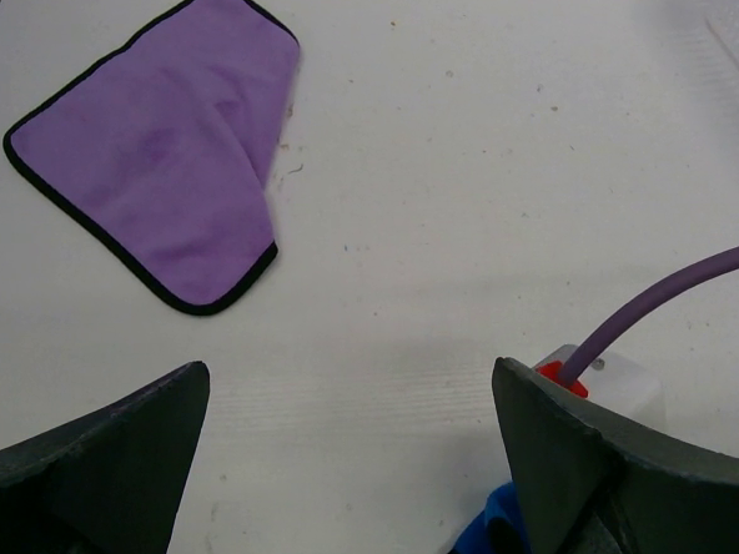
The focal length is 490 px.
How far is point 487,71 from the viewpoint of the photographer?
0.486 meters

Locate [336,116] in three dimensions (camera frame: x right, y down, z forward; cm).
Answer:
(-3.1, -15.2, 46.6)

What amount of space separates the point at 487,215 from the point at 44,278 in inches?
14.92

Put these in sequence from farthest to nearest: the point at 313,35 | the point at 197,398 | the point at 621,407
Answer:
1. the point at 313,35
2. the point at 621,407
3. the point at 197,398

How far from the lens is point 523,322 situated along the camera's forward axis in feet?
1.275

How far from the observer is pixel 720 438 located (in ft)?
1.159

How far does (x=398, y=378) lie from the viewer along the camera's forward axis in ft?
1.222

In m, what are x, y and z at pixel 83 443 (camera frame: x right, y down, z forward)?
(-0.050, 0.029, 0.084)

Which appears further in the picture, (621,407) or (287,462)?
(287,462)

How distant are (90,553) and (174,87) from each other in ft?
1.507

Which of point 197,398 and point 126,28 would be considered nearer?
point 197,398

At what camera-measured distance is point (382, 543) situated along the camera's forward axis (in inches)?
12.97

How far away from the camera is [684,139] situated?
45.6cm

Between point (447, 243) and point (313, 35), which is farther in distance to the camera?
point (313, 35)

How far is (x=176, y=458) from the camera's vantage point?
121mm

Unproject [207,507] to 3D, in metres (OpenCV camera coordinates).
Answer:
(-0.114, 0.162, 0.339)

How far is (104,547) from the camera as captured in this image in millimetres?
89

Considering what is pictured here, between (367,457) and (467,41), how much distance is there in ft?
1.364

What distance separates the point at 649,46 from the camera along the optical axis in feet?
1.639

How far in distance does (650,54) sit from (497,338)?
355 mm

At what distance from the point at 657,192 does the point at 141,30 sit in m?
0.528

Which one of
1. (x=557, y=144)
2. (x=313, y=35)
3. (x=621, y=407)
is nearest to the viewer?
(x=621, y=407)

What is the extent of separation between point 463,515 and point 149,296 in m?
0.297
